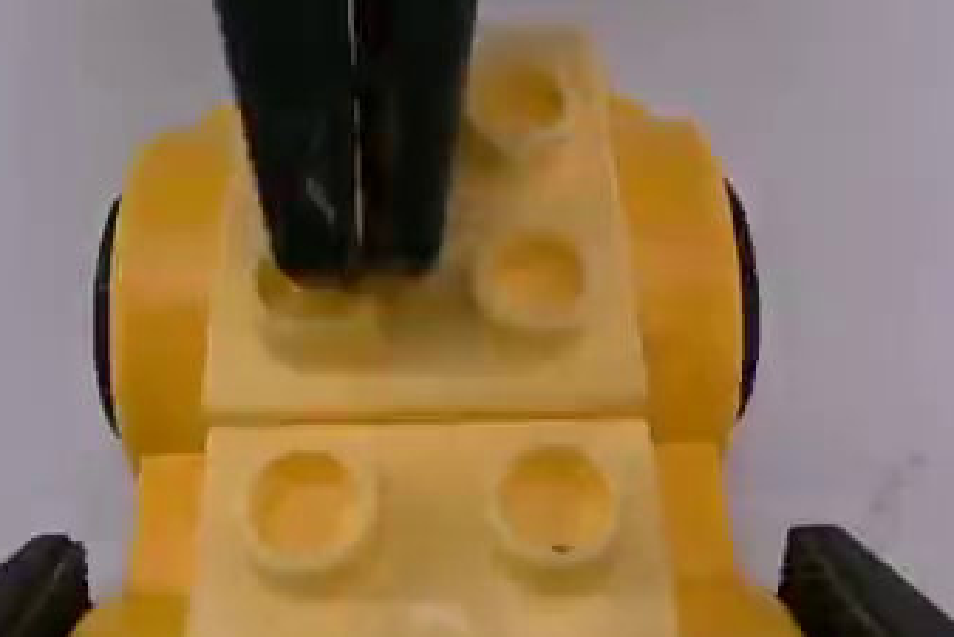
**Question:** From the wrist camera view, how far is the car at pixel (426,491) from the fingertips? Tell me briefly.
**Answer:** The distance separating the car at pixel (426,491) from the fingertips is 0.8 in.

